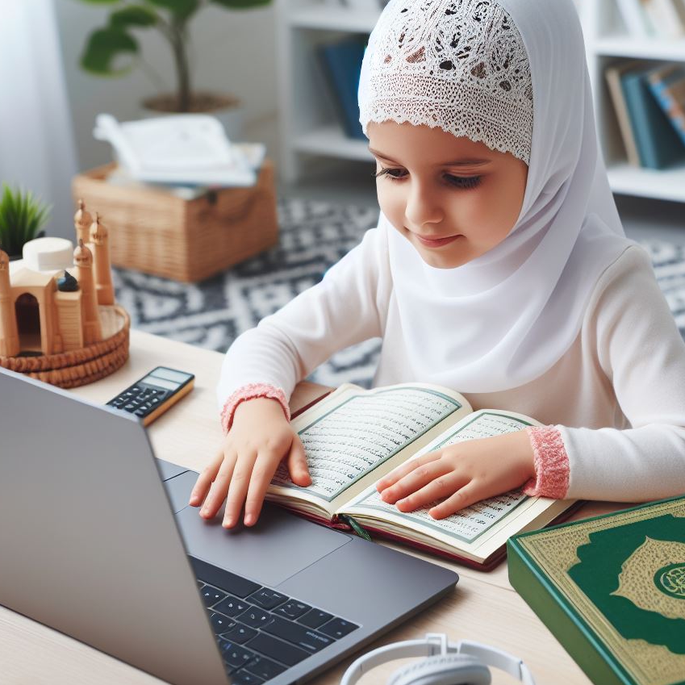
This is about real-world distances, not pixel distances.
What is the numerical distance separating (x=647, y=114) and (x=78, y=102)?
1.78 meters

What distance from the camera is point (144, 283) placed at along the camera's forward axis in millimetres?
3005

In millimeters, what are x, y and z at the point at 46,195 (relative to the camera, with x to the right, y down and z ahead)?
(-856, -425, 3231)

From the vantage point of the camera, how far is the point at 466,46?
994 mm

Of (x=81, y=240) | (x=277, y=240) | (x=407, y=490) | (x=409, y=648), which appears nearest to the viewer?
(x=409, y=648)

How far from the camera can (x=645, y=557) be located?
0.82 meters

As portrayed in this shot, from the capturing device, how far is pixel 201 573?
881mm

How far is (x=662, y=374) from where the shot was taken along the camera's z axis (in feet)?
3.43

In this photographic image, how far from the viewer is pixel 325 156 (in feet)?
13.2

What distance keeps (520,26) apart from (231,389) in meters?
0.46

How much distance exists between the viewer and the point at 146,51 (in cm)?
376

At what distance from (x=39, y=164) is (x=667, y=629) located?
109 inches

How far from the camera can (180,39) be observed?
3276mm

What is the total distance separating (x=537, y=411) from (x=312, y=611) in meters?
0.44

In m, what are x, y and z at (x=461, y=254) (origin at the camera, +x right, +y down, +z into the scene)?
(0.12, -0.09, 1.08)

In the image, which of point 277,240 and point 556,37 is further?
point 277,240

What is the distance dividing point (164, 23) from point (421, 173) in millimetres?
2446

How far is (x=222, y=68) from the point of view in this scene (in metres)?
4.08

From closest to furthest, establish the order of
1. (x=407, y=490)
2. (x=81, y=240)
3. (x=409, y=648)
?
(x=409, y=648), (x=407, y=490), (x=81, y=240)

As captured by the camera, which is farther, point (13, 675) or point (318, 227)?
point (318, 227)

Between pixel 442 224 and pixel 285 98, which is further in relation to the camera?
pixel 285 98

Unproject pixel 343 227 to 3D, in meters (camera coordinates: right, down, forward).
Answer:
(0.00, -0.35, 3.37)

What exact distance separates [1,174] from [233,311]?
2.77 ft
